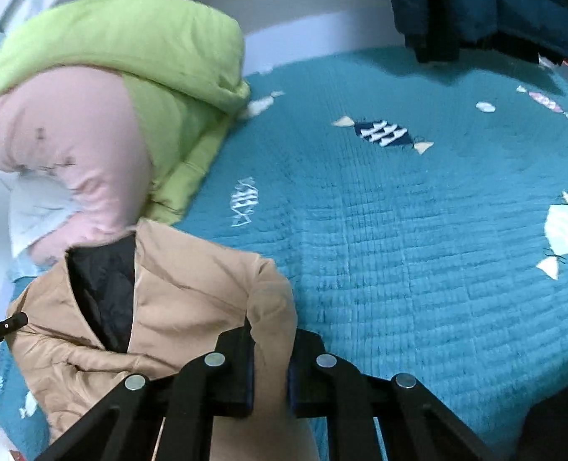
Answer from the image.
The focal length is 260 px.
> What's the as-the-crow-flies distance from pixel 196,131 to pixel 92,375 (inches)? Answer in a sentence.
It comes to 15.6 in.
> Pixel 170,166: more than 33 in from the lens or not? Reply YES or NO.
NO
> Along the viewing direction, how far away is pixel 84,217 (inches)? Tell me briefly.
12.9 in or so.
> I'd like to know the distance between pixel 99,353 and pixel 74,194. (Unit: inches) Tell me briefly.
Roughly 11.2 in.
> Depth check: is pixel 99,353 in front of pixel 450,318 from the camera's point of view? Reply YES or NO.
YES
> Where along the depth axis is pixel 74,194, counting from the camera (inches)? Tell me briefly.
Depth: 11.6 in.
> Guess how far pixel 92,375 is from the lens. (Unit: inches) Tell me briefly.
Close to 4.9 in.
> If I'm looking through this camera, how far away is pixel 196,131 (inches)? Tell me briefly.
About 16.0 in from the camera.
